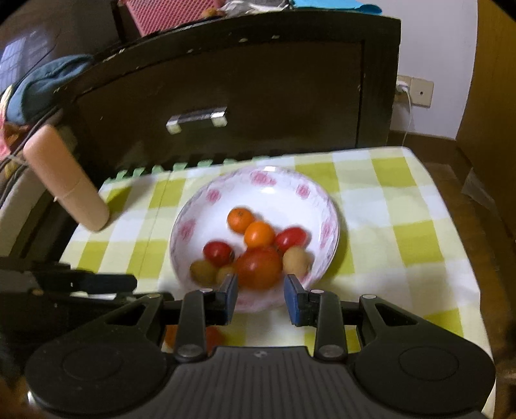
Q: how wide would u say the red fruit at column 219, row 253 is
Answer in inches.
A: 1.3 inches.
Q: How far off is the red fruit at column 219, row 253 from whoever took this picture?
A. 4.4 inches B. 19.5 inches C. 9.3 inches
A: C
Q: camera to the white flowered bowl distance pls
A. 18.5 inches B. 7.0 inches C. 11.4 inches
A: C
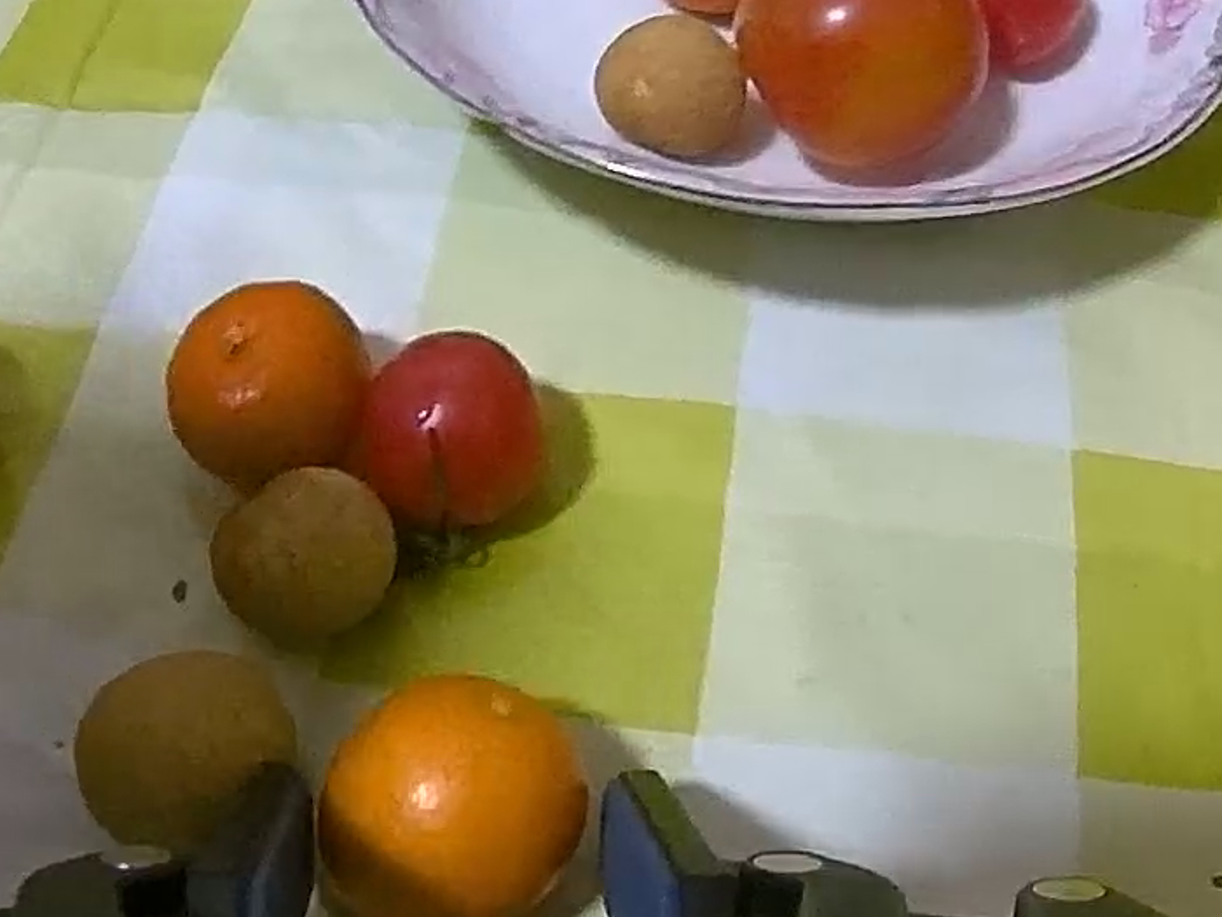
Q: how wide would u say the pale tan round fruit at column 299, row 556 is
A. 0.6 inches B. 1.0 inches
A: B
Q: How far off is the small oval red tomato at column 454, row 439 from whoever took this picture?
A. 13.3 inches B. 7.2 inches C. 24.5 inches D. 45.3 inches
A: B
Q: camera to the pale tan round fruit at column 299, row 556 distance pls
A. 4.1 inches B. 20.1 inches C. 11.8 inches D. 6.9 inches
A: D
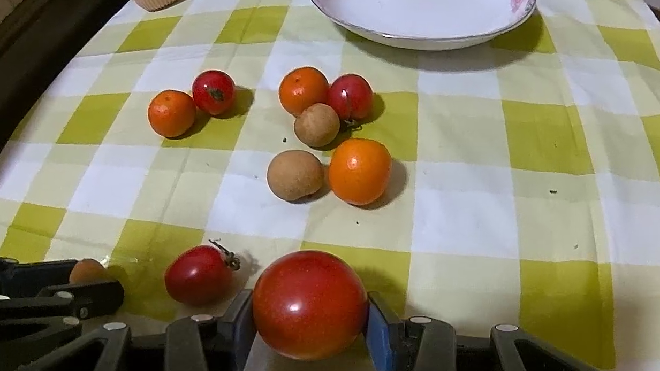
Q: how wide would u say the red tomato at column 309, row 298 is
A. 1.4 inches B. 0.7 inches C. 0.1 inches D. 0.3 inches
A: A
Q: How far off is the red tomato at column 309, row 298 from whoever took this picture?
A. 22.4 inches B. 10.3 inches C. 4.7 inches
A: C
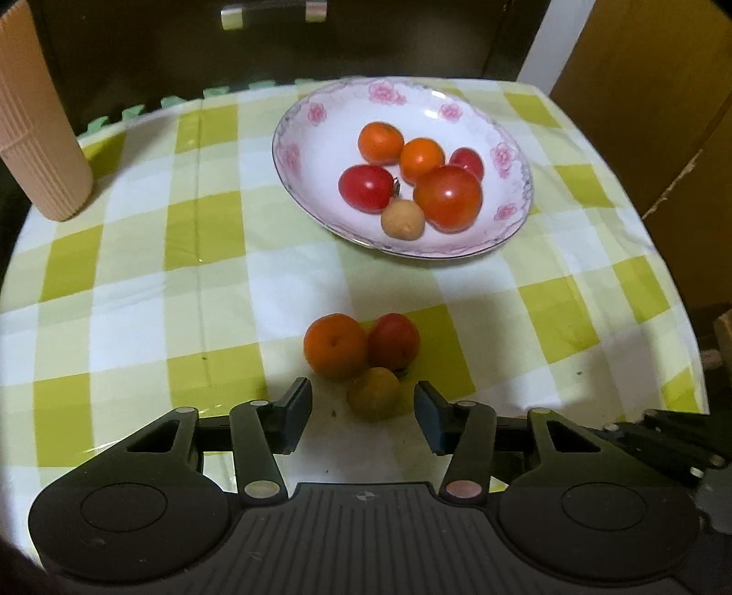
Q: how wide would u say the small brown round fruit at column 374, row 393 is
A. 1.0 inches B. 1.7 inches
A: A
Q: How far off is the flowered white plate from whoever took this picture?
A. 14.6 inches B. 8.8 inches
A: B
